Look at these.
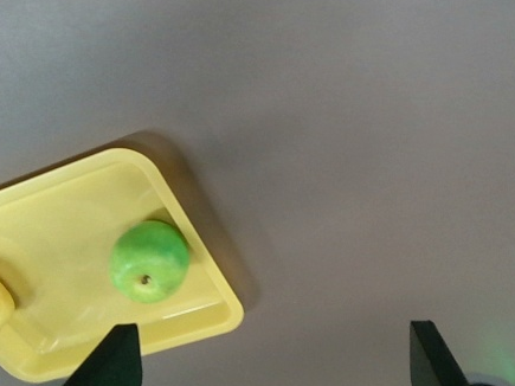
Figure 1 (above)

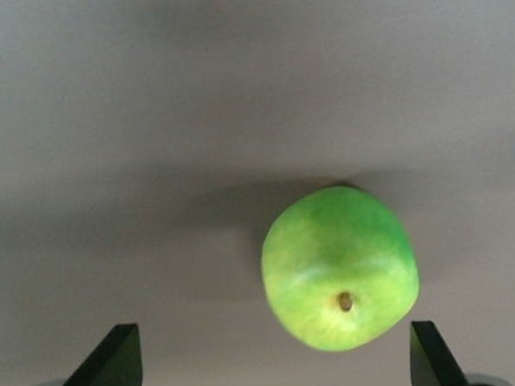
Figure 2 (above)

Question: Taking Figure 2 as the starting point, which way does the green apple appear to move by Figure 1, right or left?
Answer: left

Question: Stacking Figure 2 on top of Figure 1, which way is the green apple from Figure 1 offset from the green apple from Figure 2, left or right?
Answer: left

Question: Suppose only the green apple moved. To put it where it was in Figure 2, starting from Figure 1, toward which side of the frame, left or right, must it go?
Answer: right

